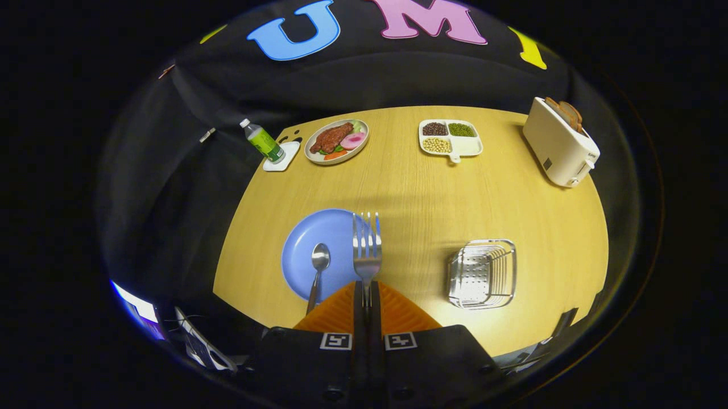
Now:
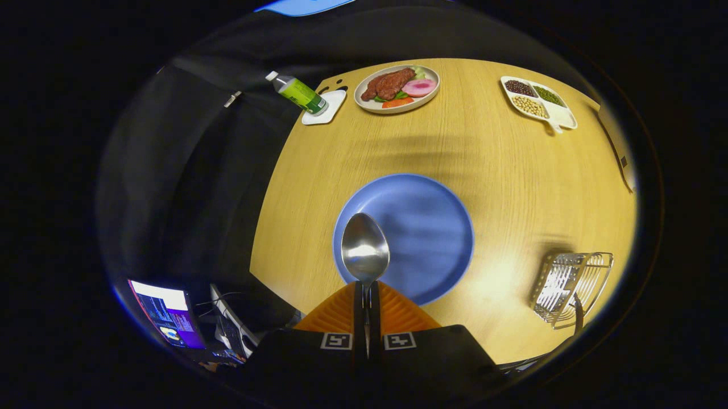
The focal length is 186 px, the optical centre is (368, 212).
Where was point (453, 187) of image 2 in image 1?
[367, 217]
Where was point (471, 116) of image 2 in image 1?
[388, 163]
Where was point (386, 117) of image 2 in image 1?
[326, 167]
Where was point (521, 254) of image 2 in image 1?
[424, 260]
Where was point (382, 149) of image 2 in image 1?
[320, 193]
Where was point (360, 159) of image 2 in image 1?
[304, 201]
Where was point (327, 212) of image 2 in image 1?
[278, 240]
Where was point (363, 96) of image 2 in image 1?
[311, 149]
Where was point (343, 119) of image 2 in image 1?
[294, 168]
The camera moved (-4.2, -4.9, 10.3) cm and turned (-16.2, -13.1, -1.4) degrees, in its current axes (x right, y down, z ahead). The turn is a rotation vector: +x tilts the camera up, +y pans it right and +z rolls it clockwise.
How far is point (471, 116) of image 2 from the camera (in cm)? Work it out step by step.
Match in image 1: (388, 163)
Lens distortion: too large to triangulate
Estimated depth ≈ 25.3 cm
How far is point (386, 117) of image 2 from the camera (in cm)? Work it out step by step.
Match in image 1: (326, 167)
Lens distortion: too large to triangulate
Estimated depth ≈ 34.7 cm
